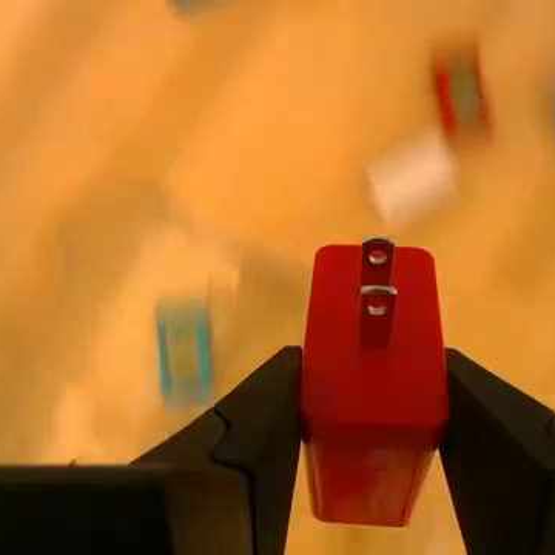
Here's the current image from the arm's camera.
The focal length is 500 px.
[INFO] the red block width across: 2.6 cm
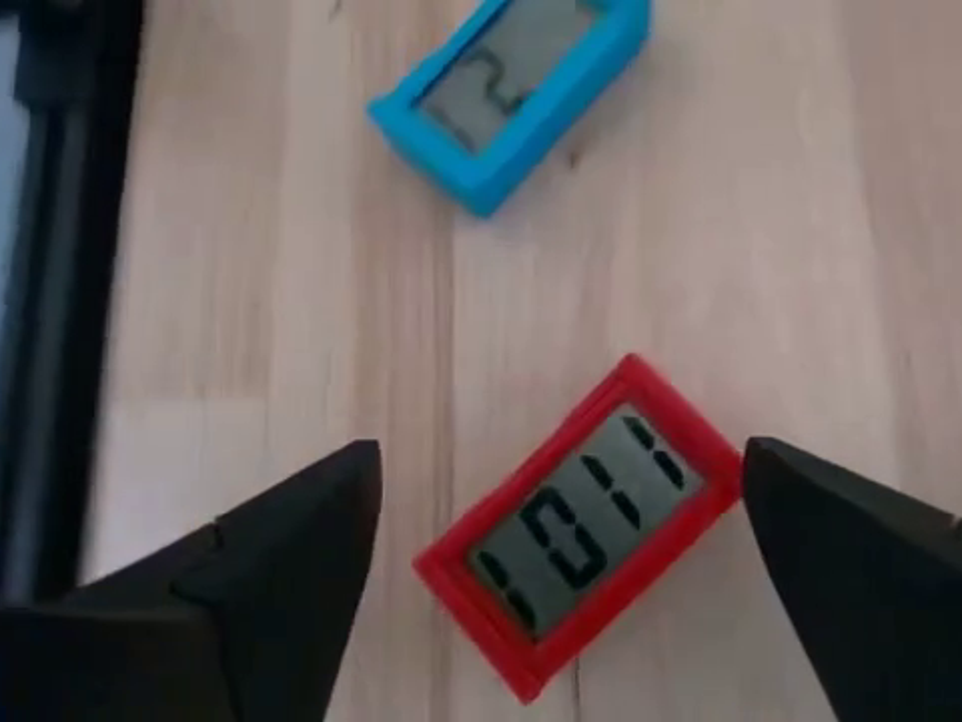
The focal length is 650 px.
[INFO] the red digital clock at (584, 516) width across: 3.3 cm
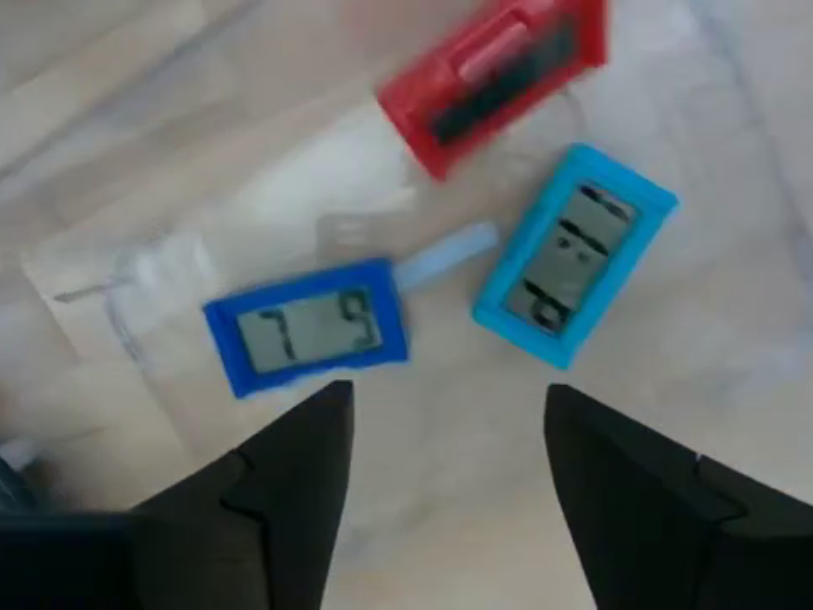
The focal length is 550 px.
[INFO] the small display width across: 3.3 cm
